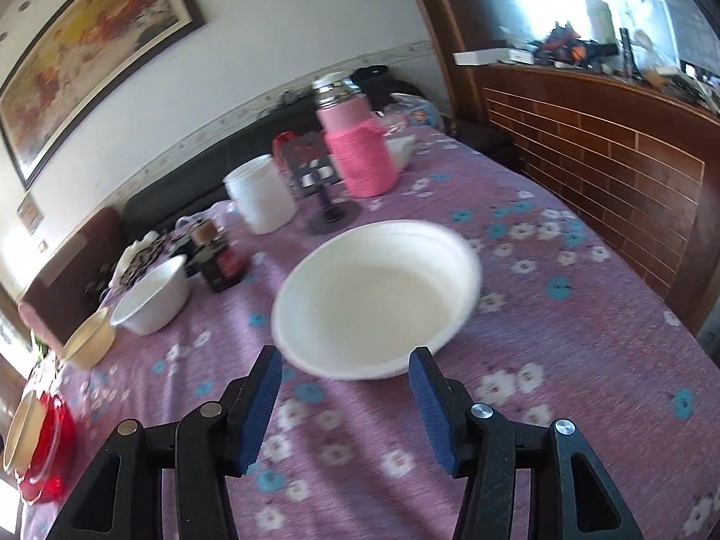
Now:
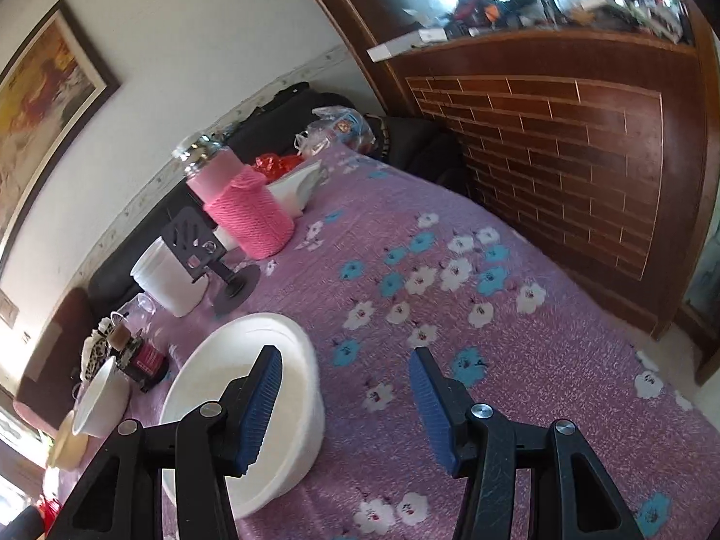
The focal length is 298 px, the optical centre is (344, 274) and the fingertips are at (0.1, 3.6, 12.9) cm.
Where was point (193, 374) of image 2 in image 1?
[318, 265]
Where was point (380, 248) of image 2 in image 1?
[487, 205]
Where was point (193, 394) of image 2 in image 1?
[318, 282]
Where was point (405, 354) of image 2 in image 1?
[511, 275]
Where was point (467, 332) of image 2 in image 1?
[557, 267]
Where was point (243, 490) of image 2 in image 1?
[353, 358]
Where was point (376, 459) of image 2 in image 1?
[494, 342]
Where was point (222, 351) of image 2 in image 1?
[355, 248]
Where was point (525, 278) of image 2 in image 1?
[596, 242]
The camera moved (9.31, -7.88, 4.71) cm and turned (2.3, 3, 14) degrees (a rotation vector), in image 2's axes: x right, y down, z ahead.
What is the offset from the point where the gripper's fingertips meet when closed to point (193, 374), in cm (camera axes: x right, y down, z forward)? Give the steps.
Match in image 1: (318, 265)
Lens distortion: too large to triangulate
Depth: about 22.2 cm
Right of the camera: about -13.0 cm
Down from the camera: about 8.6 cm
From the fingertips = (right, down, depth) - fingertips = (-13.0, 8.6, 22.2) - (0.1, 3.6, 12.9) = (-13.1, 5.0, 9.3) cm
Between the fingers? no
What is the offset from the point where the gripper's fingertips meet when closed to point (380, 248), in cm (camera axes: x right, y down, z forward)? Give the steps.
Match in image 1: (487, 205)
Lens distortion: too large to triangulate
Depth: about 27.9 cm
Right of the camera = (x - centre x) * depth / focal length = (380 - 344) * 27.9 / 298 = 3.4 cm
Down from the camera = (y - centre y) * depth / focal length = (248 - 274) * 27.9 / 298 = -2.4 cm
From the fingertips = (right, down, depth) - fingertips = (3.4, -2.4, 27.9) - (0.1, 3.6, 12.9) = (3.3, -6.0, 15.0) cm
Between the fingers? no
